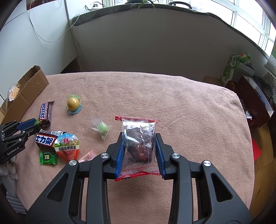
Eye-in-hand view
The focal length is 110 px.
Tell me if the blanket at column 172, row 103 is beyond 80mm from the camera. Answer in JSON.
=> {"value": true}
quick q: the dark snack at column 138, row 143 under 140mm from the cam? Answer in JSON.
=> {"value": true}
What's the as-the-crow-flies distance from the quail-egg packet at column 68, row 146 to the dark snack at column 138, row 143, in mm? A rough figure will do. Answer in JSON.
=> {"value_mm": 109}
